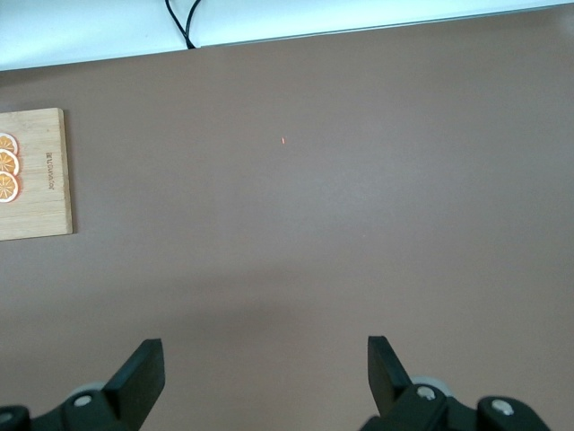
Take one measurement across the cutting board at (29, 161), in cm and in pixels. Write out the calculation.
Real size ≈ 23.5 cm
Edges: (26, 112), (36, 236)
Size in pixels = √((36 − 26)² + (236 − 112)²) = 124 px
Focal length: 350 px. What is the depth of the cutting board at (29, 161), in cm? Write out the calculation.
Distance = focal length × real size / size in pixels = 350 × 23.5 / 124 = 66.3 cm
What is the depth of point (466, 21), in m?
0.644
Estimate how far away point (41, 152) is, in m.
0.644
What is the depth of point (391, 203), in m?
0.641
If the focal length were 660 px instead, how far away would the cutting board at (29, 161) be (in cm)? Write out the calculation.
Distance = focal length × real size / size in pixels = 660 × 23.5 / 124 = 125.1 cm
